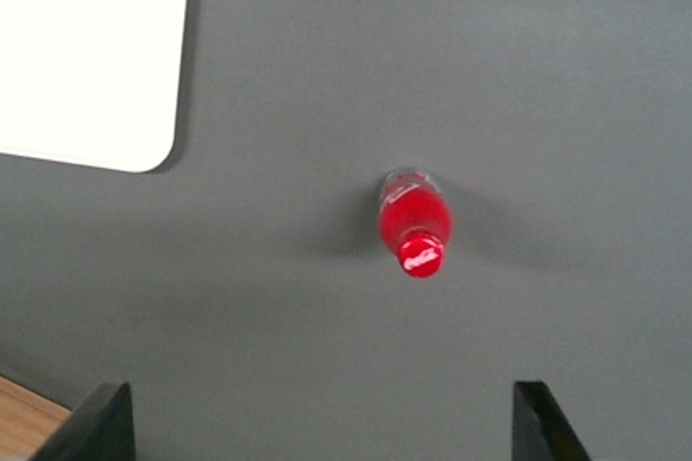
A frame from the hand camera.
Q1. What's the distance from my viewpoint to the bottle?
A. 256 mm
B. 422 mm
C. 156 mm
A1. B. 422 mm

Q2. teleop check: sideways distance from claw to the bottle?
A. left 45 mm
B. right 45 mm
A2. B. right 45 mm

